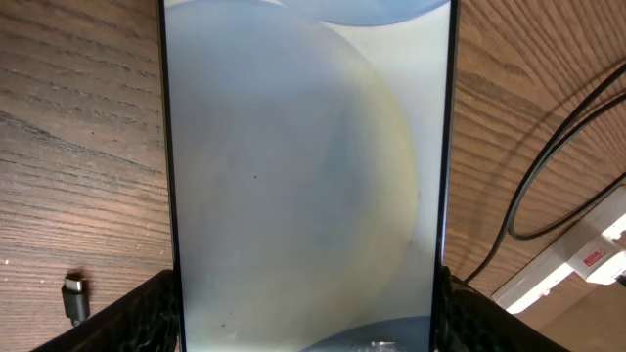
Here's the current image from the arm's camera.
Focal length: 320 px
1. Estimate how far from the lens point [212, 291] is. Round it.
It's roughly 9 cm from the lens.
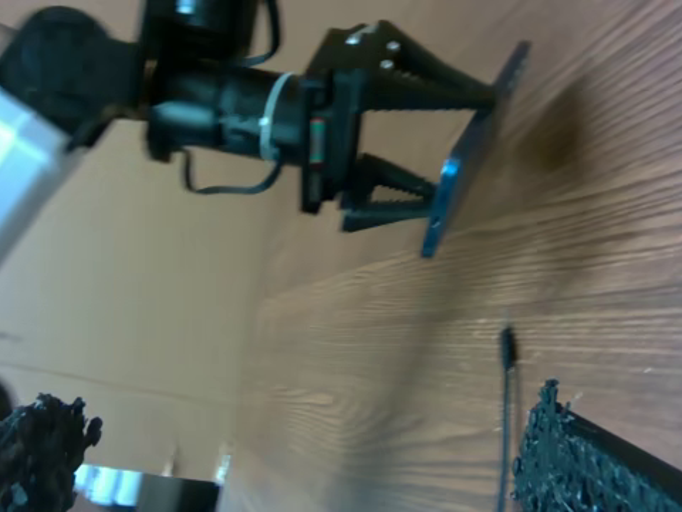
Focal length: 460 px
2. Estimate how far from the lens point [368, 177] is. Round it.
It's roughly 33 cm from the lens.
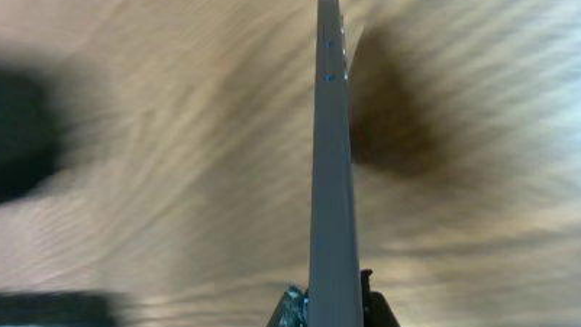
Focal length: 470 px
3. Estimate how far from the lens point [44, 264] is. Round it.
It's roughly 48 cm from the lens.
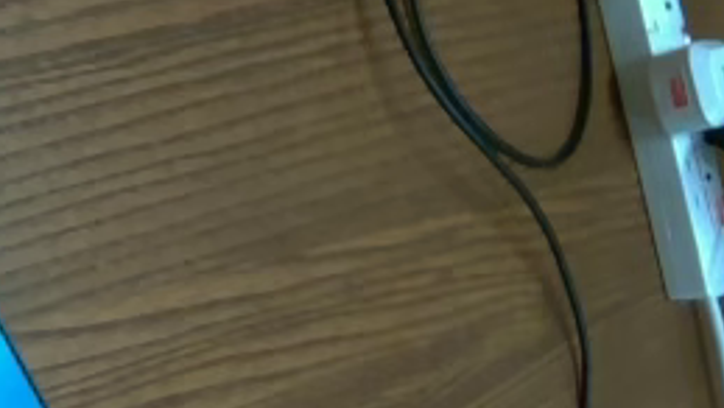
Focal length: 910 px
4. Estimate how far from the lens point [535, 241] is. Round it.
It's roughly 51 cm from the lens.
